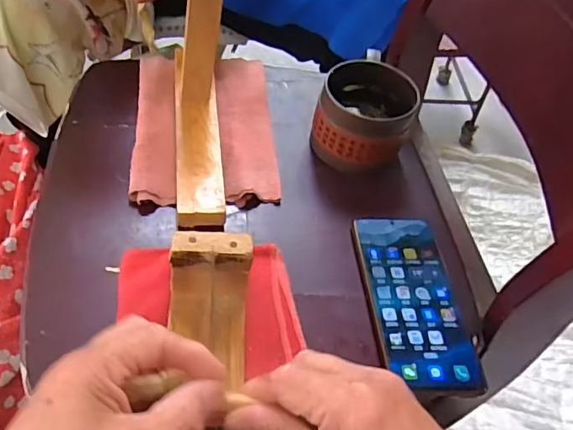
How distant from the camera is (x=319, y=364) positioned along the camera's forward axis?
0.287 m

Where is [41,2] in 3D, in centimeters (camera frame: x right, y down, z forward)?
(-34.2, -29.8, 65.3)

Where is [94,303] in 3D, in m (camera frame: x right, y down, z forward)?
(-0.164, 0.076, 0.412)

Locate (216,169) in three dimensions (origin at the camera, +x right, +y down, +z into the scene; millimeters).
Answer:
(-71, -46, 493)

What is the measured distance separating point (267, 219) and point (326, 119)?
0.392 ft

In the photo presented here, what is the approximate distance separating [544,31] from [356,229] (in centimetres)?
22.3

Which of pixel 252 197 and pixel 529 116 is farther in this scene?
pixel 252 197

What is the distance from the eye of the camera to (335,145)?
0.521 m

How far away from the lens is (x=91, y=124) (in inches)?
20.42

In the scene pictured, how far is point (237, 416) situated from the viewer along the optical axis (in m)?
0.282

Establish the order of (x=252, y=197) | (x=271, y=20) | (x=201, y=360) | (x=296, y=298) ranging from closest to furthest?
(x=201, y=360)
(x=296, y=298)
(x=252, y=197)
(x=271, y=20)

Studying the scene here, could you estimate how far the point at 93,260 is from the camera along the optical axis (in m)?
0.429

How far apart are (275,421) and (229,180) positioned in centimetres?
27.5

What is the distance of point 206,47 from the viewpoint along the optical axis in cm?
49.3

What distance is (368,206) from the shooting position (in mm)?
522

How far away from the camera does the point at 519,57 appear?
1.516 ft

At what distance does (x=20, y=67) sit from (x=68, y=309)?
43.6 cm

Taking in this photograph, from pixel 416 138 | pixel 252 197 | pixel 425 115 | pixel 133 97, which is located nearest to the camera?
pixel 252 197

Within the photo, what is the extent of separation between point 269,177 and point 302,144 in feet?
0.234

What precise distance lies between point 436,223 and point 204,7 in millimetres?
309

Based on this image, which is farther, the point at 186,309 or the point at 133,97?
the point at 133,97

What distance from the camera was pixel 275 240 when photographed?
1.586ft

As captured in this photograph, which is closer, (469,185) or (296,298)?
(296,298)
